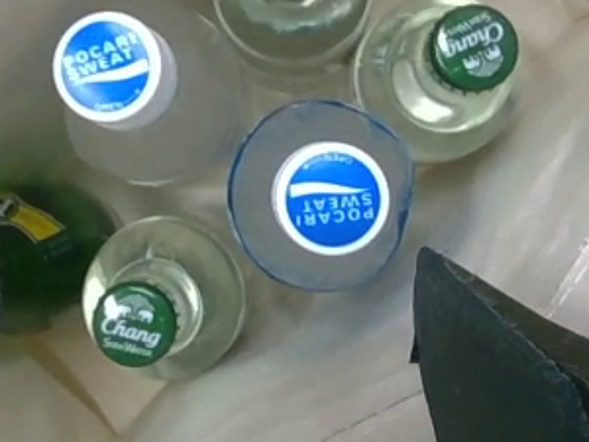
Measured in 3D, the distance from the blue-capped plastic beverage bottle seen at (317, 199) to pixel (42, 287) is 0.15m.
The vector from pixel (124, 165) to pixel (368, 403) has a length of 0.11m.
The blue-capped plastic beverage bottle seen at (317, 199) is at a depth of 0.20m.
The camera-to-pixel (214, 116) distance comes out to 0.25m.
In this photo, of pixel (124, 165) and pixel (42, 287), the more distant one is pixel (42, 287).
